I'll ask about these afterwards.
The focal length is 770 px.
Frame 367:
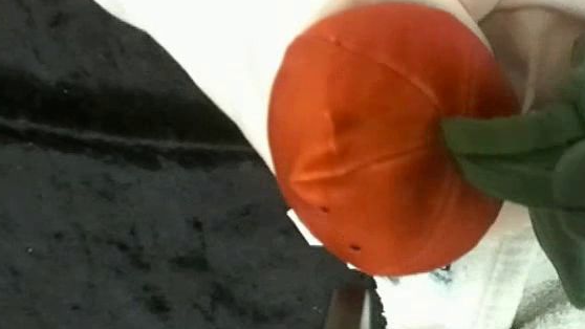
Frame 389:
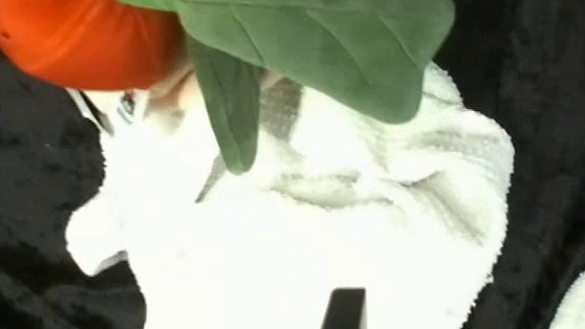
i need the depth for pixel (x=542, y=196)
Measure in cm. 34.0
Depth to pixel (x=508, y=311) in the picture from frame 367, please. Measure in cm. 29.5
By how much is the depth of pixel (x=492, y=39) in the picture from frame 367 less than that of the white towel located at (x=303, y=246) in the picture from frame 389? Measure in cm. 6.3
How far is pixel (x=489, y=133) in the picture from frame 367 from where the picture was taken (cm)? 20.8
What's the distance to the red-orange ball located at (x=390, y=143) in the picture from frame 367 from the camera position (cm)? 21.8
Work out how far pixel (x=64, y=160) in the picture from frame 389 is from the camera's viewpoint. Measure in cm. 39.0
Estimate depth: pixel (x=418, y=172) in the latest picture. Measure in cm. 30.5
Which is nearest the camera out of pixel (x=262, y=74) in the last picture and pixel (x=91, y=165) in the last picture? pixel (x=262, y=74) in the last picture
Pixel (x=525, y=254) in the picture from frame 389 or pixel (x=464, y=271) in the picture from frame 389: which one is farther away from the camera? pixel (x=525, y=254) in the picture from frame 389
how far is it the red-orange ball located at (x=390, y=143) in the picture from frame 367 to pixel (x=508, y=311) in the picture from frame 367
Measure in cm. 11.6
